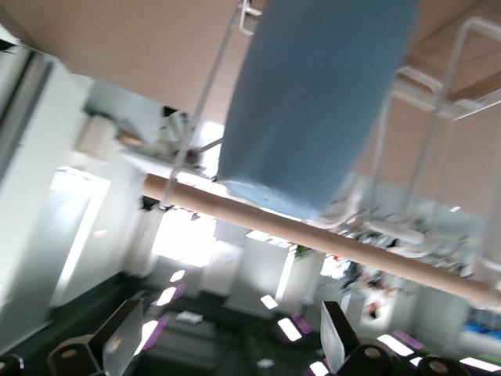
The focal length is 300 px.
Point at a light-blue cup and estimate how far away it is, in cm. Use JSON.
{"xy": [313, 103], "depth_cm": 12.3}
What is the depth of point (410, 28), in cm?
14.4
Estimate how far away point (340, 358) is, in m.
0.111
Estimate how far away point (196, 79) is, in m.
0.407
